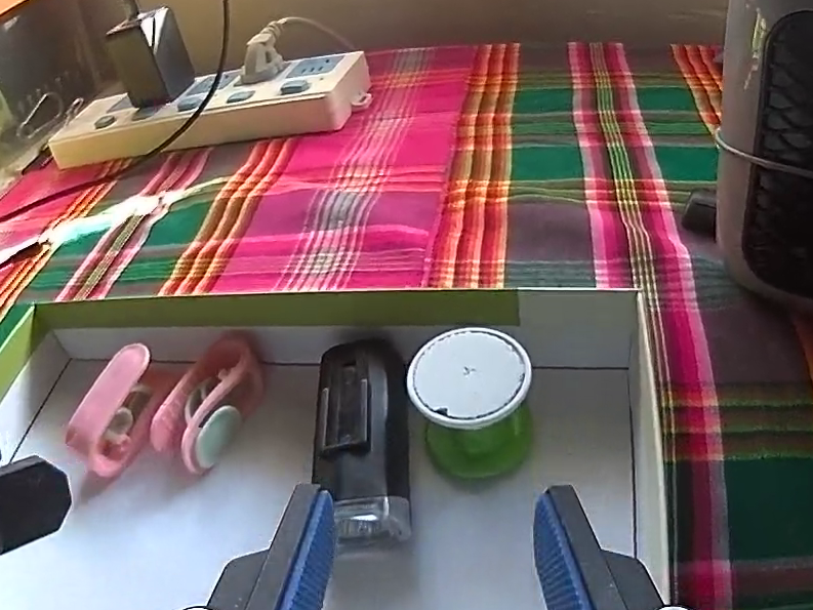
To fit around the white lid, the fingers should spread 0.033 m.
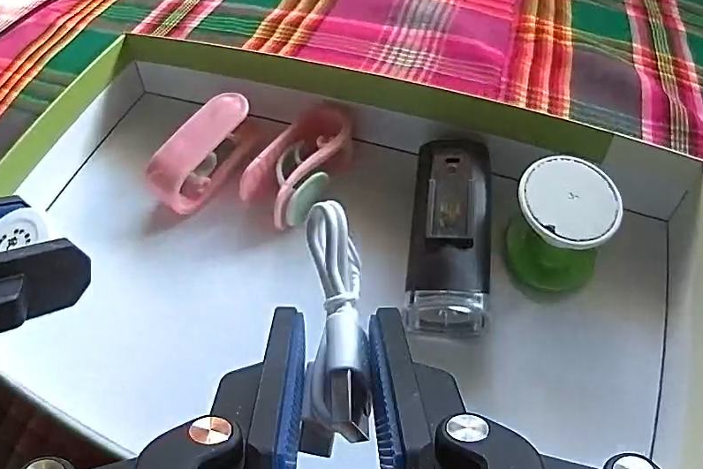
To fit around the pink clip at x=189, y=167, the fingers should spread 0.027 m.
